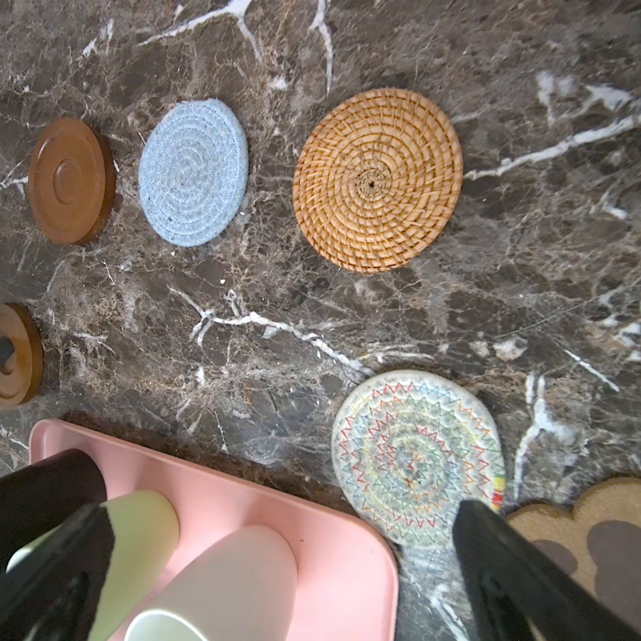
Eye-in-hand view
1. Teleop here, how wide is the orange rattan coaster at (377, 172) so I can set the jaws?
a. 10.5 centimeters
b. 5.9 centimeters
a
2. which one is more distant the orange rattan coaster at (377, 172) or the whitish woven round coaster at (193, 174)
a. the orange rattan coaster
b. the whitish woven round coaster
b
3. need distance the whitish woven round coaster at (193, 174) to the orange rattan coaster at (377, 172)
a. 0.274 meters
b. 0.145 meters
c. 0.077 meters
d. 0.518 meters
b
